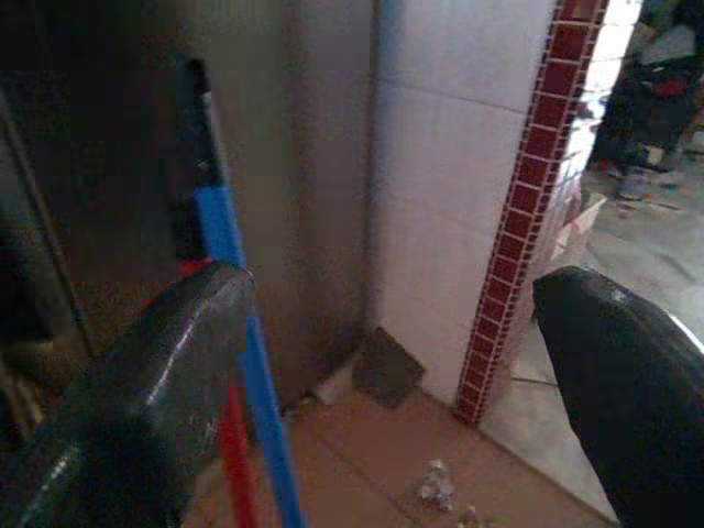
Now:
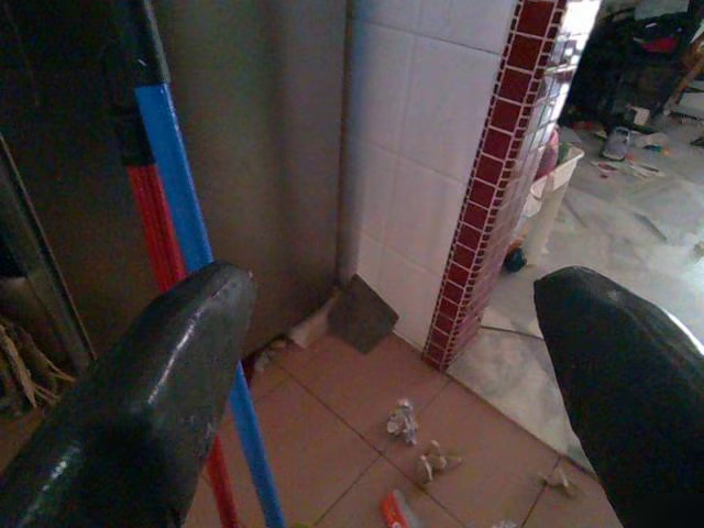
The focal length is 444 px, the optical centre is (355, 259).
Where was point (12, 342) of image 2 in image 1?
[38, 409]
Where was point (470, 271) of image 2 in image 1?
[500, 325]
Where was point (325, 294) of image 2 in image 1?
[350, 348]
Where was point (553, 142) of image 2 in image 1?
[576, 190]
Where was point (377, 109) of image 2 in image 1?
[400, 165]
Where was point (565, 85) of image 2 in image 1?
[590, 138]
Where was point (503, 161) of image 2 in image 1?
[531, 215]
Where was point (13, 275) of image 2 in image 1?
[42, 341]
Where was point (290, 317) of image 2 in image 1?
[316, 373]
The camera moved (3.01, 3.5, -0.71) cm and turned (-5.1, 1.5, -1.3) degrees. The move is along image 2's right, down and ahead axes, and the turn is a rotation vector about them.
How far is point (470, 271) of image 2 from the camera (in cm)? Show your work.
Match in image 1: (500, 325)
Lens distortion: small
Corrected for the turn = (500, 325) rotated by (5.1, -1.5, 1.3) degrees = (485, 288)
Disparity in y = 288 - 271 = 17 px
Pixels from centre = 288 - 259 = 29 px
Depth = (focal length * move down - pixels from centre * move ahead) / disparity = (444 * 3.5 - 29 * (-0.71)) / 17 = (1554 - (-20.59)) / 17 = 1574.59 / 17 = 92.6 cm
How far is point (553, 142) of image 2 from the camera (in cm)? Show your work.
Match in image 1: (576, 190)
Lens distortion: small
Corrected for the turn = (576, 190) rotated by (5.1, -1.5, 1.3) degrees = (567, 155)
Disparity in x = 567 - 553 = 14 px
Pixels from centre = 567 - 355 = 212 px
Depth = (focal length * move right - pixels from centre * move ahead) / disparity = (444 * 3.01 - 212 * (-0.71)) / 14 = (1336.44 - (-150.52)) / 14 = 1486.96 / 14 = 106.2 cm
